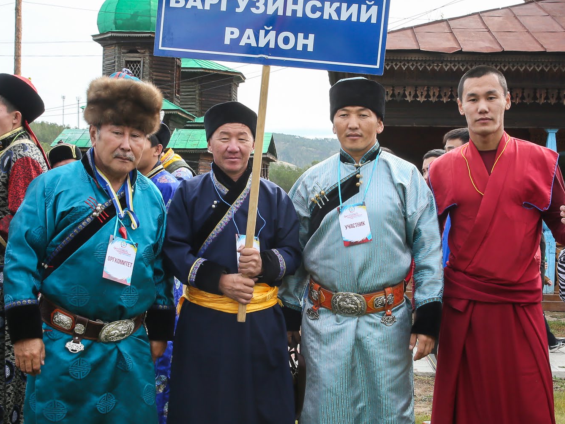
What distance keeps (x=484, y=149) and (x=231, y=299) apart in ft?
4.82

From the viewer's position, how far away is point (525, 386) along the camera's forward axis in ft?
8.88

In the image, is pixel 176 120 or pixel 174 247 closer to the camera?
pixel 174 247

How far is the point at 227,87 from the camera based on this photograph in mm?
27367

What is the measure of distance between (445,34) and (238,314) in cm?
800

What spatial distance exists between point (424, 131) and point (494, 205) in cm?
838

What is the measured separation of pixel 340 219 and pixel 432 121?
6934mm

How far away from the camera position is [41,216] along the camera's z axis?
247 centimetres

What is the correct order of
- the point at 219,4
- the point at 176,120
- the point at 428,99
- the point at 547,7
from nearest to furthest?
the point at 219,4 → the point at 428,99 → the point at 547,7 → the point at 176,120

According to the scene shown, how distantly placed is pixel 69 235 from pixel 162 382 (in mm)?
1407

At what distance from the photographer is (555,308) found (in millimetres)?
9124

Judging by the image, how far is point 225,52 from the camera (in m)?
2.53

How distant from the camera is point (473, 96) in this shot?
9.76 feet

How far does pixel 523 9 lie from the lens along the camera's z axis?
10.6 metres

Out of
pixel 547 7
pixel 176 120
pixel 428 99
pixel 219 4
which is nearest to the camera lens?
pixel 219 4

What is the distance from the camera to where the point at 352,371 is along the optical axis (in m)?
2.72

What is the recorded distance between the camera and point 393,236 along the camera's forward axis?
2.78 metres

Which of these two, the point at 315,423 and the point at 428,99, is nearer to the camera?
the point at 315,423

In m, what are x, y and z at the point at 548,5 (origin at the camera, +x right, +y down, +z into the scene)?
(4.87, -3.78, 10.98)

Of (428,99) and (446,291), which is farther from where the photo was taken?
(428,99)

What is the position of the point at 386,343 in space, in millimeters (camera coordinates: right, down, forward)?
(465, 587, 2722)

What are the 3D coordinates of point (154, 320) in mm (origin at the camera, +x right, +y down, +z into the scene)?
(-571, 482, 2715)

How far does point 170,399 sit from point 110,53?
21.9 metres
